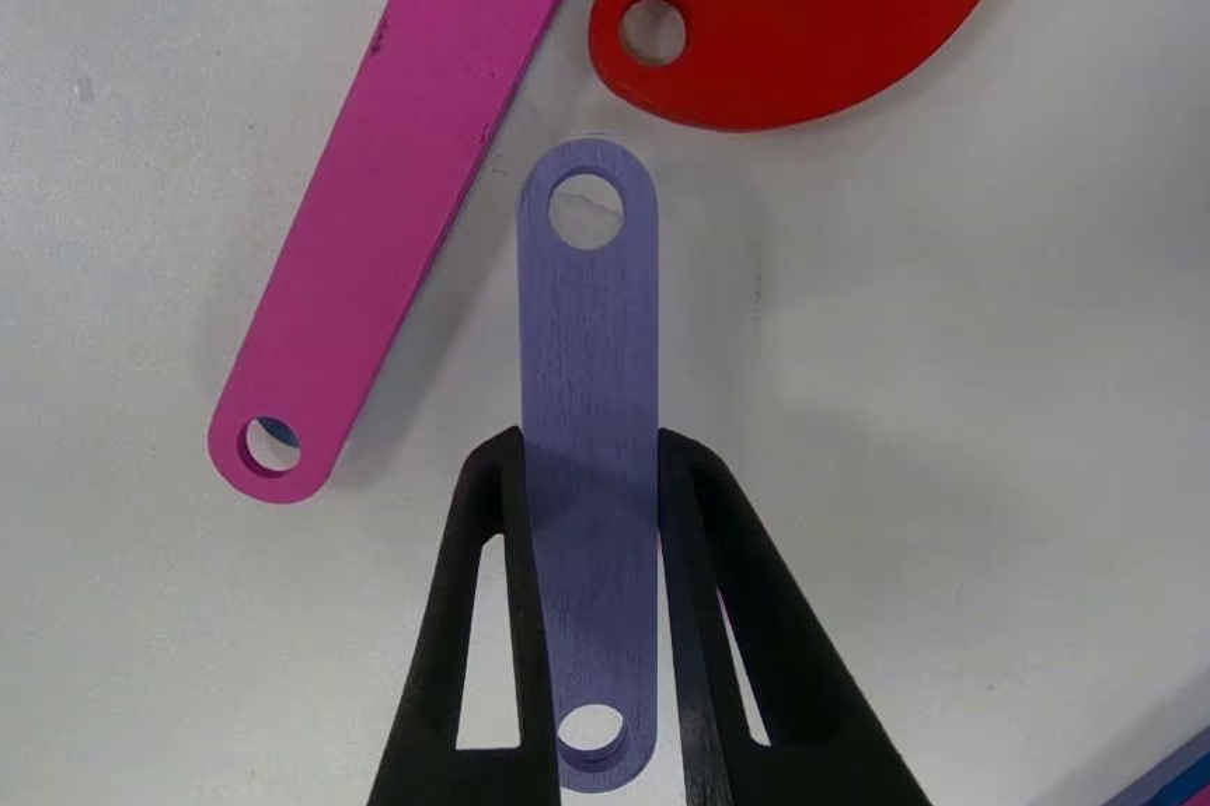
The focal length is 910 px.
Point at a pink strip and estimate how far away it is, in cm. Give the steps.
Position in the image: (369, 251)
Opposite edges: (302, 198), (434, 262)
Apparent size = sqrt((434 - 302)**2 + (262 - 198)**2) = 147 px
True size ~ 2.1 cm
Distance from the camera = focal length * true size / apparent size = 910 * 2.1 / 147 = 13.0 cm
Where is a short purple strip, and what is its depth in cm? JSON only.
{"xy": [590, 422], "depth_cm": 11.7}
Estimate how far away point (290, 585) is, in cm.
15.8
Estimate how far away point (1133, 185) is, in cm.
13.1
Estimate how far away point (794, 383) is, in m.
0.14
